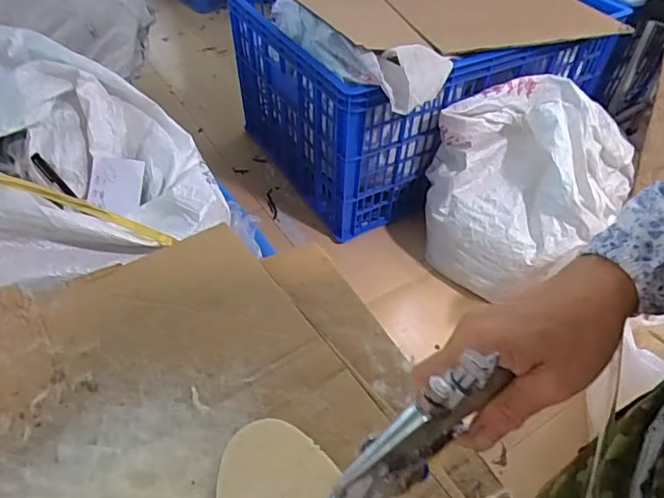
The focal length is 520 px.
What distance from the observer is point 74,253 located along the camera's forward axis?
0.576 metres

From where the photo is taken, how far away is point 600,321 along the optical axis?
268 millimetres

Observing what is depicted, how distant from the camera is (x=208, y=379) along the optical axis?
16.38 inches

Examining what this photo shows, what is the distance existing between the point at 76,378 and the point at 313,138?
111.0 cm

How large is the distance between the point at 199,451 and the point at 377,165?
1.114 m

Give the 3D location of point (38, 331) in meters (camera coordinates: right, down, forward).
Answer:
(-0.252, 0.071, 0.444)

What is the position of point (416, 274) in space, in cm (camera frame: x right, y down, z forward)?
(24.2, 7.4, 148.2)

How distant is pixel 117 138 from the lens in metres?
0.708

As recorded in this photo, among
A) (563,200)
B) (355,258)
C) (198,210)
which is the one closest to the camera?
(198,210)

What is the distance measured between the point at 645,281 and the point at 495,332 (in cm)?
8.5

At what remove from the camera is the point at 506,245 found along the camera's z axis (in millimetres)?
1312

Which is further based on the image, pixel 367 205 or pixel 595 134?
pixel 367 205

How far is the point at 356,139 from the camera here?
128.6cm

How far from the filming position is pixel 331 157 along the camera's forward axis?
1434mm

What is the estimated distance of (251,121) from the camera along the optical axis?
5.846 feet

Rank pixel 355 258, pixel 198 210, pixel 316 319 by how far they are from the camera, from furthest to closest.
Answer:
1. pixel 355 258
2. pixel 198 210
3. pixel 316 319

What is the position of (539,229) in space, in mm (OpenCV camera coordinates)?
(509, -48, 1266)

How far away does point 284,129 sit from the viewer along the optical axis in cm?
158.4

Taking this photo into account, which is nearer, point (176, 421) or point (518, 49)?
point (176, 421)

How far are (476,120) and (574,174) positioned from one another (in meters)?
0.269

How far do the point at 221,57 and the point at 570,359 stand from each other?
2215mm

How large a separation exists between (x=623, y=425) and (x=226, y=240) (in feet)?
1.305

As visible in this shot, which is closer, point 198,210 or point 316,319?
point 316,319
